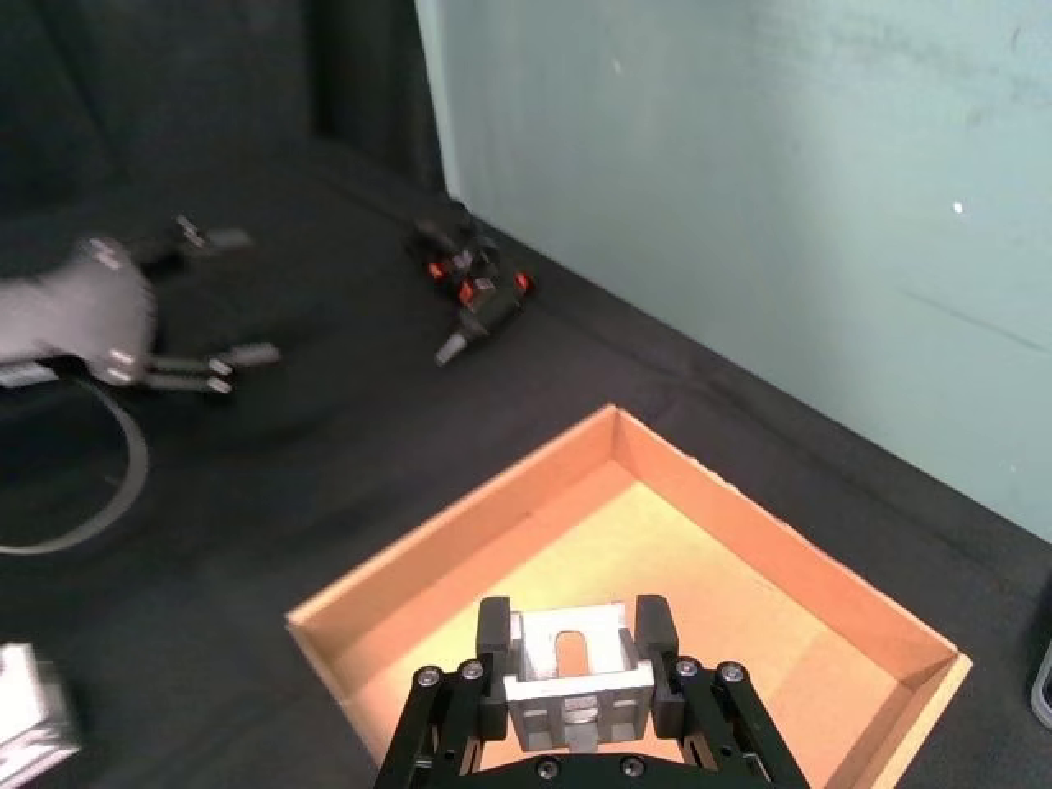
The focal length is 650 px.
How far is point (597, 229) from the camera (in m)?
0.872
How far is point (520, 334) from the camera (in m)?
0.479
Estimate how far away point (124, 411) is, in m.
0.328
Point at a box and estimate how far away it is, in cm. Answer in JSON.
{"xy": [604, 516], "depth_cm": 36.0}
